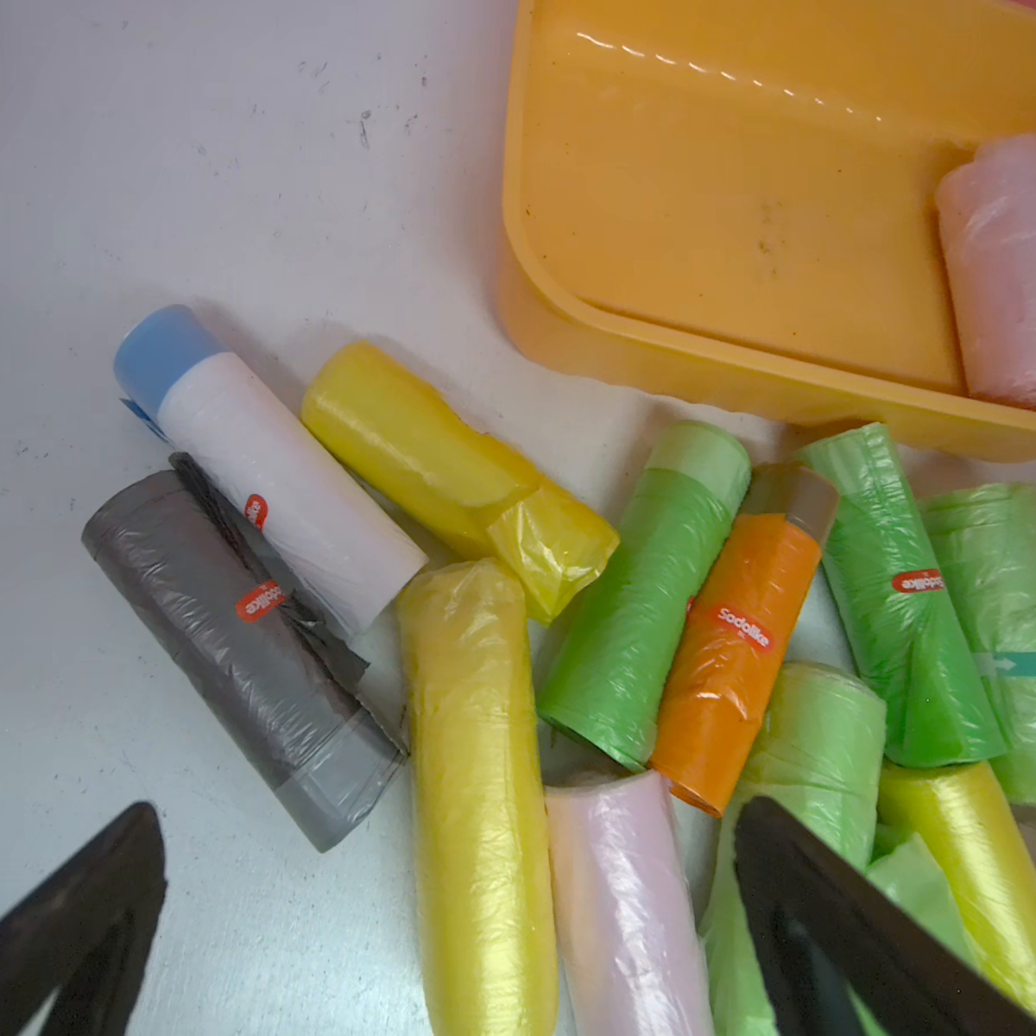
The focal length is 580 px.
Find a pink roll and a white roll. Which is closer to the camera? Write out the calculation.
Pink roll: pixel (1023, 339), depth ≈ 31.3 cm
White roll: pixel (189, 382), depth ≈ 23.2 cm
Comparison: 23.2 < 31.3
Closer to the camera: white roll
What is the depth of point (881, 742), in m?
0.240
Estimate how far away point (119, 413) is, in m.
0.264
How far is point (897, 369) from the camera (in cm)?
33.6
